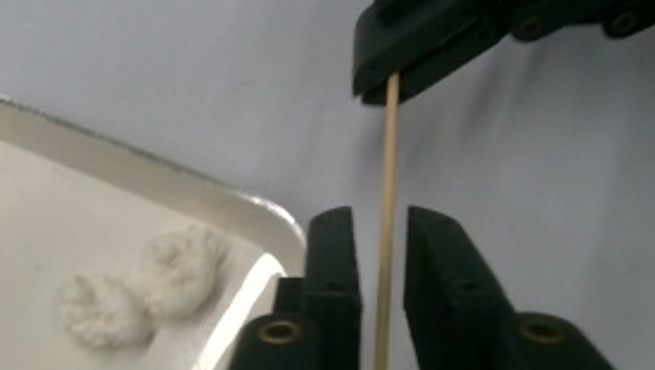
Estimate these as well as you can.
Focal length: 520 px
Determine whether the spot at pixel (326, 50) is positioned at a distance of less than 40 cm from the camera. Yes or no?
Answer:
Yes
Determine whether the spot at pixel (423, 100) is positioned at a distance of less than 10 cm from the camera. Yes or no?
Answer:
No
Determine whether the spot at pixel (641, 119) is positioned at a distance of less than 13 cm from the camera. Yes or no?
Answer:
No
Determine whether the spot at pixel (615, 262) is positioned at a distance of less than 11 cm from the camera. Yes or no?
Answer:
No
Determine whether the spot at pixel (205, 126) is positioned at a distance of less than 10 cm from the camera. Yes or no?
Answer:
No
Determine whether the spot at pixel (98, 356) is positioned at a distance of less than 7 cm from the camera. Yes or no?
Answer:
No
